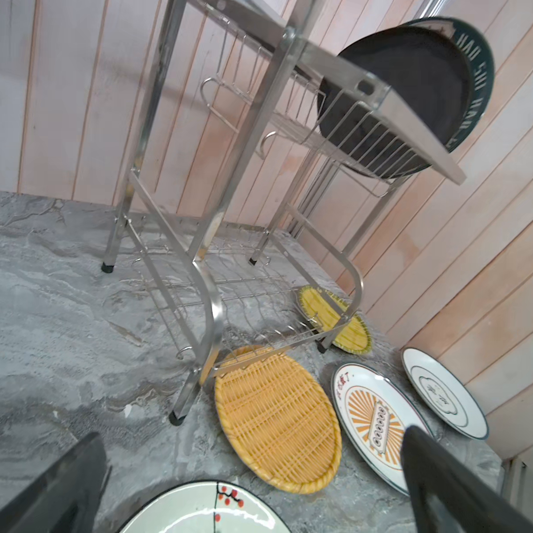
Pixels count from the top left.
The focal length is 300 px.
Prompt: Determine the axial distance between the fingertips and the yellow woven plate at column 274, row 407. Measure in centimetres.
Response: Approximately 21.2 cm

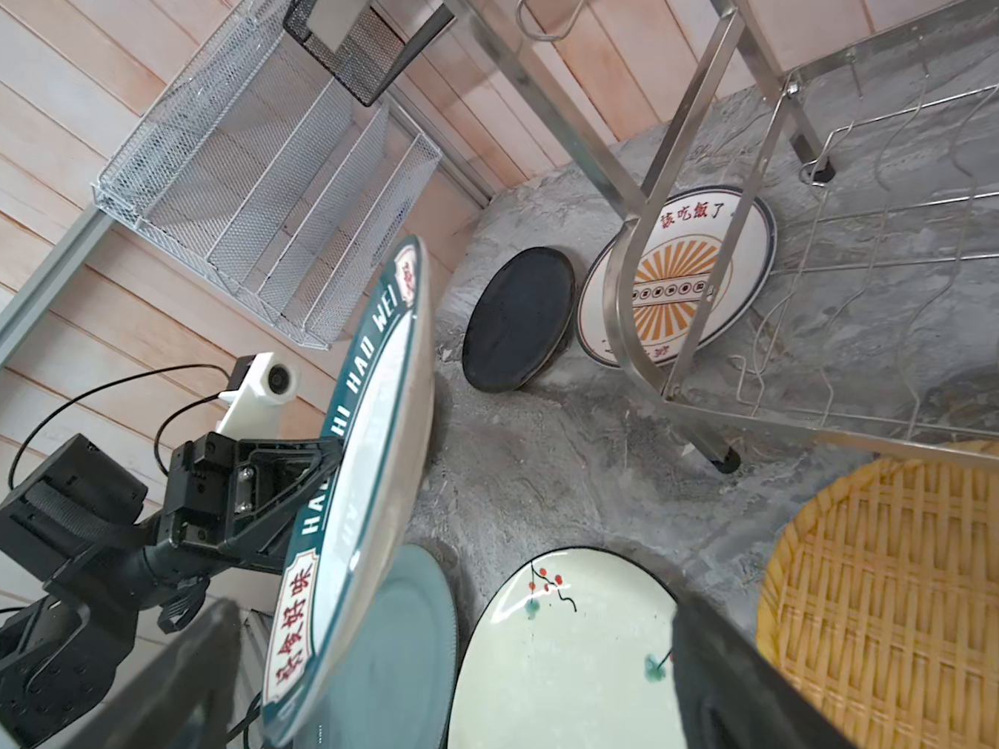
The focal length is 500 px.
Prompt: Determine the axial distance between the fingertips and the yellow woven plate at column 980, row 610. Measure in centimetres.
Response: Approximately 7.2 cm

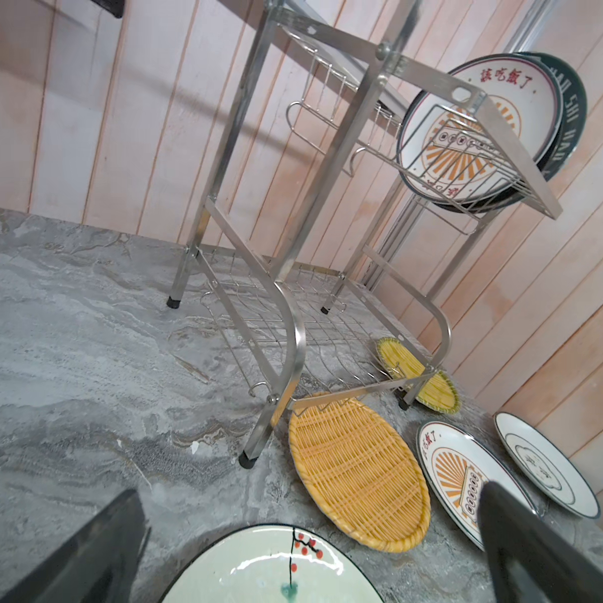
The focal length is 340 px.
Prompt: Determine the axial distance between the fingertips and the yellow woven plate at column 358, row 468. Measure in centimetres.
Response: Approximately 20.4 cm

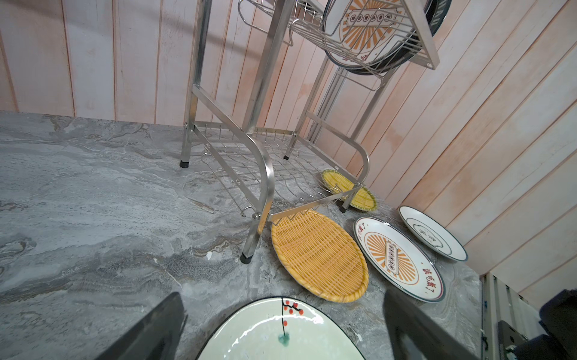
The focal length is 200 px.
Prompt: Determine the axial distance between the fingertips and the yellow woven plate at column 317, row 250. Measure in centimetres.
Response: Approximately 20.7 cm

